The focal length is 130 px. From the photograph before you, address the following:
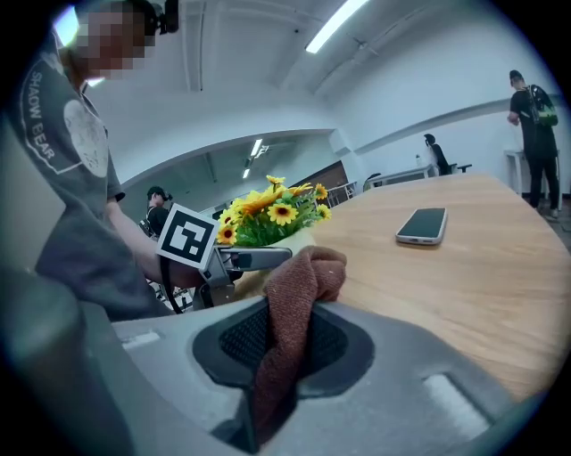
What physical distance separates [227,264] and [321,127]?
338.3 centimetres

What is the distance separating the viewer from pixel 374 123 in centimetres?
204.4

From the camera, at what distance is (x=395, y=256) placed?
17.8 centimetres

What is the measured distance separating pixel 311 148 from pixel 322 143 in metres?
0.48

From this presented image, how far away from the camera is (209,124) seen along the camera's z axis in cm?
168.2

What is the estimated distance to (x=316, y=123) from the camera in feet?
8.06

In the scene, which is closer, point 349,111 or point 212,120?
point 212,120

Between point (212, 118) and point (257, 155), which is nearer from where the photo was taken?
point (212, 118)

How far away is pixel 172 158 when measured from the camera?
153.2 cm

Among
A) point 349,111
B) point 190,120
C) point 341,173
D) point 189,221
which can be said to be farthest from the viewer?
point 341,173

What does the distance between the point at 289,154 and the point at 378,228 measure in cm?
542.5

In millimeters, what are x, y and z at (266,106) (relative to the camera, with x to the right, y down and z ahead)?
(-404, -2331, 2010)

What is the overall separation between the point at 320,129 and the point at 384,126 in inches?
53.31

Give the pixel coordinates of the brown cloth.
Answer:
(294, 294)

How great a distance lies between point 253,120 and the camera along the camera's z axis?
197.0cm

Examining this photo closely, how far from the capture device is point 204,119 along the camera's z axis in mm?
1635

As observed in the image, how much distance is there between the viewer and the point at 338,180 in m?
3.63

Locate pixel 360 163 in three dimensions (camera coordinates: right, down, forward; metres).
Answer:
(1.777, -1.604, 2.850)
